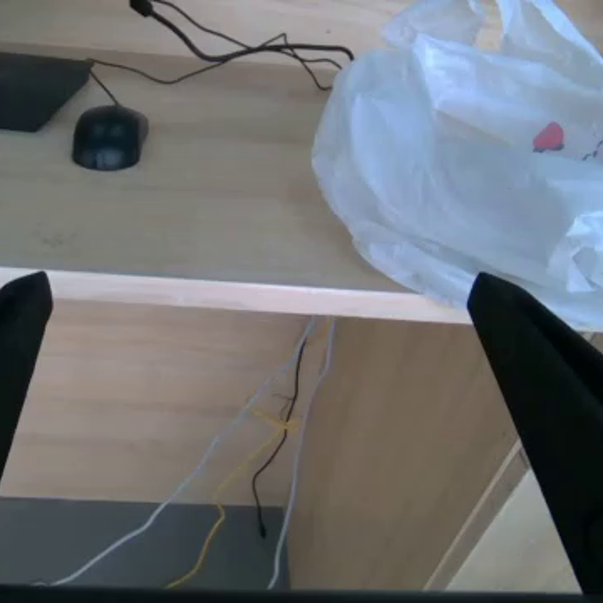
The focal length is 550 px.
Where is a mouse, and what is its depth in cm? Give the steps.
Position in the image: (109, 139)
Endpoints: (74, 137), (144, 137)
Span in pixels = 144 - 74 = 70 px
Physical span ≈ 5.0 cm
Depth = focal length · physical span / span in pixels = 550 · 5.0 / 70 = 39.3 cm
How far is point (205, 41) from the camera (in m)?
0.663
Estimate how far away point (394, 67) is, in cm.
32.5
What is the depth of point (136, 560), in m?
1.079
